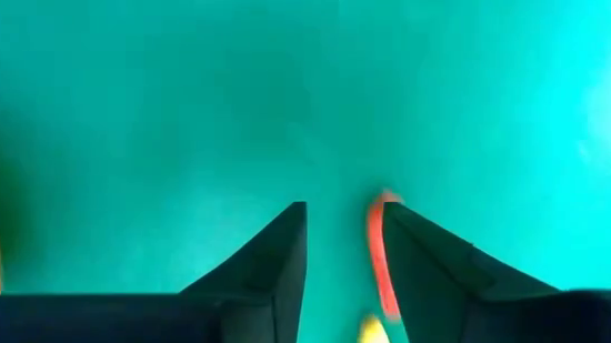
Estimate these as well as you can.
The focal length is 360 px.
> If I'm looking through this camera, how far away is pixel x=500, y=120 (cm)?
14.3 centimeters.
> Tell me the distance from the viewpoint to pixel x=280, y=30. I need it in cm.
12.4 centimeters.
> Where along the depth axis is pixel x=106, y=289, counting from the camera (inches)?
5.7 inches.
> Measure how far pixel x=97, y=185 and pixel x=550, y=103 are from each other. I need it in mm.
179 millimeters.
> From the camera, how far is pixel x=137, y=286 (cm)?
14.5 centimeters.
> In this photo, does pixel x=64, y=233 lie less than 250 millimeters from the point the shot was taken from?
Yes.
